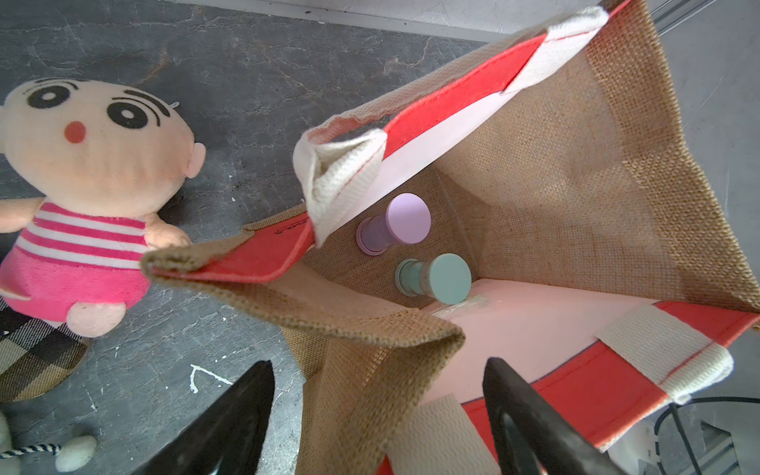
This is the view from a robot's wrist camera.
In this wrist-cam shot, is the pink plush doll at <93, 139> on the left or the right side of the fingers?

Confirmed: left.

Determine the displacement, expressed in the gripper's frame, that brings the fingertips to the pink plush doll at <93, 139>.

Shift 19.9 centimeters to the left, 5.6 centimeters up and 12.9 centimeters forward.

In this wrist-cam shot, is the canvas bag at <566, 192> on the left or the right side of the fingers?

Confirmed: right.

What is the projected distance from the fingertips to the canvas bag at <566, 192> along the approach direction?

The canvas bag at <566, 192>: 13.4 centimeters.

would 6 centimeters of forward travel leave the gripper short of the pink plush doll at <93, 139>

Yep

